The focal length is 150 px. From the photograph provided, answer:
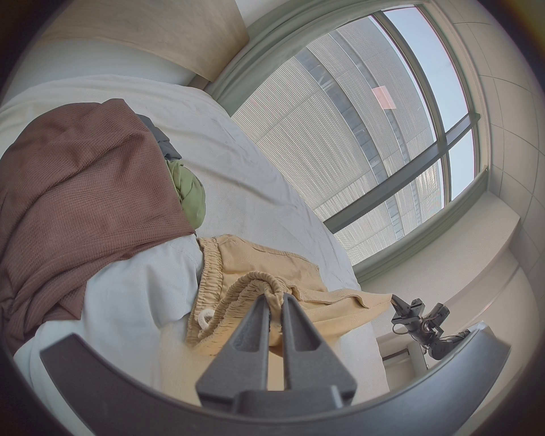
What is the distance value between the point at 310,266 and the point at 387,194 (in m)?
1.25

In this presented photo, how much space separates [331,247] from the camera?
1.00m

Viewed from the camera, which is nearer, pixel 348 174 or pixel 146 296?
pixel 146 296

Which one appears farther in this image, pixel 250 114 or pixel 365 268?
pixel 365 268

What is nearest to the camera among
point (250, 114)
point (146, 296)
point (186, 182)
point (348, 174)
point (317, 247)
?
point (146, 296)

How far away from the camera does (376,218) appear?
1408 millimetres

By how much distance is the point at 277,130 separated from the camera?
1015 mm

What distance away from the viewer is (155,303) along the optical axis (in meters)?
0.10

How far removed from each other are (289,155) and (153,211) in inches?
44.75

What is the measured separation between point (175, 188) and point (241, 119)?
1.05m

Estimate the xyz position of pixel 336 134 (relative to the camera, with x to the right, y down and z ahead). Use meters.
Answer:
(0.520, -0.677, 1.038)

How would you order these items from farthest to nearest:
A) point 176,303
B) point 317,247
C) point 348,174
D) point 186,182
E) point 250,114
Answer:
point 348,174 → point 250,114 → point 317,247 → point 186,182 → point 176,303

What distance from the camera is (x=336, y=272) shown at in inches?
30.05

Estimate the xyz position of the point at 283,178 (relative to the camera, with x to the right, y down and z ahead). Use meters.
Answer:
(0.081, -0.289, 1.030)

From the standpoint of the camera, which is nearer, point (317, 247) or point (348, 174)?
point (317, 247)

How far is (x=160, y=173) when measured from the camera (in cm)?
15.8

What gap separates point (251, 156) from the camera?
707 mm

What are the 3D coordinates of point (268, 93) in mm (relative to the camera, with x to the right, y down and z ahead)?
(-25, -901, 867)

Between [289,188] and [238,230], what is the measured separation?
0.72 m

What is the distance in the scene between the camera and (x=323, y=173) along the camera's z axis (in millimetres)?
1220

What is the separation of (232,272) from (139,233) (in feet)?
0.41

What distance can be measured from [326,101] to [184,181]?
121.6 cm

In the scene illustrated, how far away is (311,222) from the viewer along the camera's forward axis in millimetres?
925
